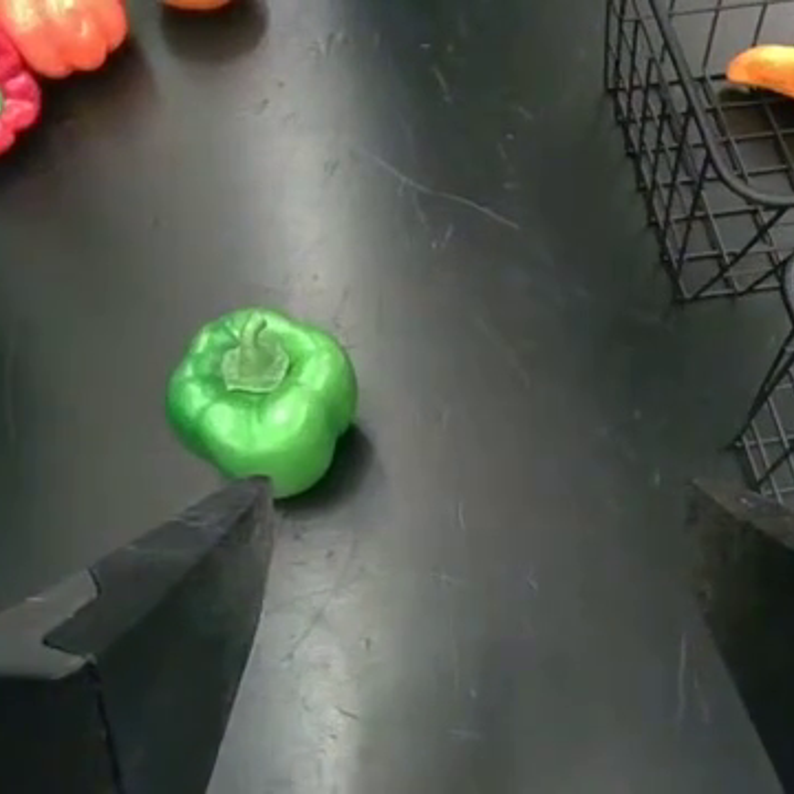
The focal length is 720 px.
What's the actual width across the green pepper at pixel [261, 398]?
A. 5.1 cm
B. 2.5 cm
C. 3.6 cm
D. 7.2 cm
D
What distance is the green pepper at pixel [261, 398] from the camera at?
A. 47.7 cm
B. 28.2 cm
B
